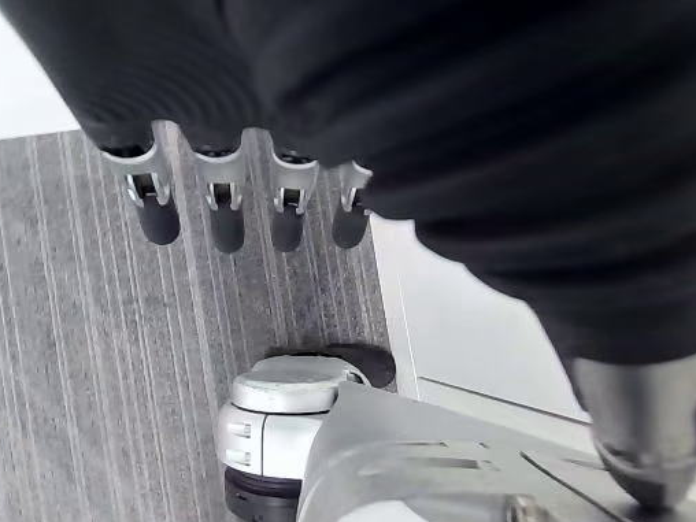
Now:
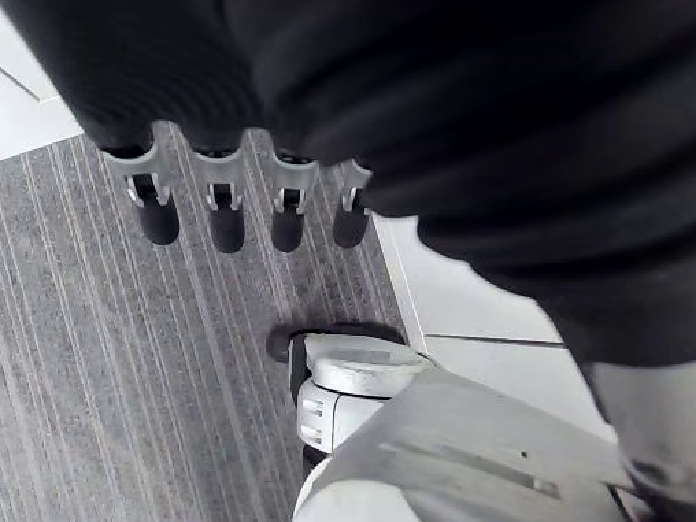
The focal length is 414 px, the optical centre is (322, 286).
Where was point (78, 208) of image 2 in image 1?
[82, 203]
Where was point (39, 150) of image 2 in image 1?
[48, 135]
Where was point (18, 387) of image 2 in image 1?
out of view
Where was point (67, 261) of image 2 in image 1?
[63, 254]
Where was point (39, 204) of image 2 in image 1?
[39, 191]
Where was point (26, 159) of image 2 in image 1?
[33, 143]
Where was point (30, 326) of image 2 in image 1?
[12, 318]
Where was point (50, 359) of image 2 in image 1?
[29, 355]
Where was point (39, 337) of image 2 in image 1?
[20, 331]
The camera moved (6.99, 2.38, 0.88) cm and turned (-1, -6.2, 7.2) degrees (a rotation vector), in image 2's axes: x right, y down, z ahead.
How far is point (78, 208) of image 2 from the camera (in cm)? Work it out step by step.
In image 1: (82, 203)
Lens distortion: small
Corrected for the turn = (82, 203) rotated by (1, 6.2, -7.2) degrees = (130, 227)
Parallax in x = 130 - 78 = 52 px
Pixels from centre = 130 - 322 = -192 px
Depth = (focal length * move right - pixels from centre * move ahead) / parallax = (414 * 6.99 - (-192) * 0.88) / 52 = (2893.86 - (-168.96)) / 52 = 3062.82 / 52 = 58.9 cm
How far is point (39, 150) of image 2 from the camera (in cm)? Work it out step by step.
In image 1: (48, 135)
Lens distortion: small
Corrected for the turn = (48, 135) rotated by (1, 6.2, -7.2) degrees = (91, 168)
Parallax in x = 91 - 39 = 52 px
Pixels from centre = 91 - 322 = -231 px
Depth = (focal length * move right - pixels from centre * move ahead) / parallax = (414 * 6.99 - (-231) * 0.88) / 52 = (2893.86 - (-203.28)) / 52 = 3097.14 / 52 = 59.6 cm
